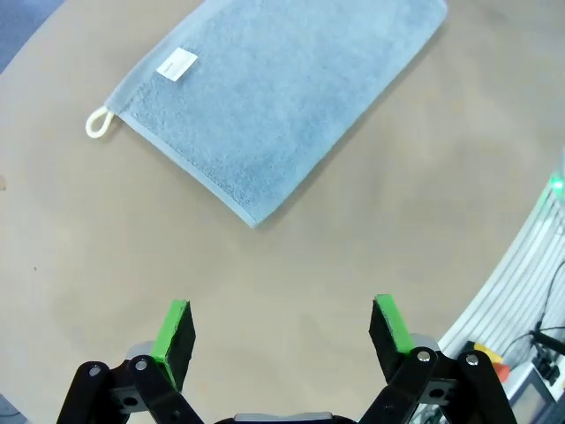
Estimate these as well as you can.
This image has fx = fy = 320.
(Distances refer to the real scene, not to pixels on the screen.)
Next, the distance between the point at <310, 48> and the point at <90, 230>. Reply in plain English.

The vector from the point at <310, 48> to the point at <90, 230> has a length of 27.9cm.

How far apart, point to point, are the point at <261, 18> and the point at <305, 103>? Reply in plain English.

Going straight from the point at <261, 18> to the point at <305, 103> covers 10.0cm.

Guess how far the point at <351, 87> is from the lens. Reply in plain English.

The camera is separated from the point at <351, 87> by 29.5cm.

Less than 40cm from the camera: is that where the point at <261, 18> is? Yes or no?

yes

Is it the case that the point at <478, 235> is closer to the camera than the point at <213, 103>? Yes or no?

no

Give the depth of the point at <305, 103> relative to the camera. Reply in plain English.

The range from the camera to the point at <305, 103> is 29.1cm.

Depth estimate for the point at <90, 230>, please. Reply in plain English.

Measured from the camera, the point at <90, 230> is 27.3cm away.

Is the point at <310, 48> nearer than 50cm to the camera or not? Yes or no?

yes

